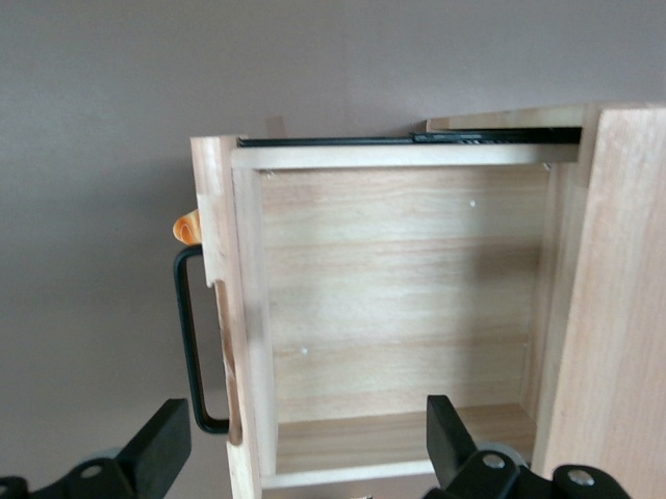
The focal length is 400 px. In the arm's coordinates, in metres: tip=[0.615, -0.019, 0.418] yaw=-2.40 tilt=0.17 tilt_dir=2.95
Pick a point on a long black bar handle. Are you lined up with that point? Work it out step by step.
Long black bar handle: at (211, 425)
Where the gripper would land: (297, 245)
Offset right in the image: about -0.079 m
Offset up in the image: about -0.141 m
Image right, in the arm's axes = (cos(yaw), sin(yaw)) = (cos(-2.40), sin(-2.40)) = (-0.737, -0.675)
Image up, in the arm's axes = (-sin(yaw), cos(yaw)) = (0.675, -0.737)
Move = offset right * image right + offset up * image up = -0.079 * (-0.737, -0.675) + (-0.141) * (0.675, -0.737) = (-0.037, 0.157) m
Goal = tip + move = (0.615, -0.019) + (-0.037, 0.157) = (0.578, 0.138) m
Length of the move = sqrt((-0.037)^2 + 0.157^2) = 0.161 m
Lined up (within 0.02 m)? 0.161 >= 0.02, so no
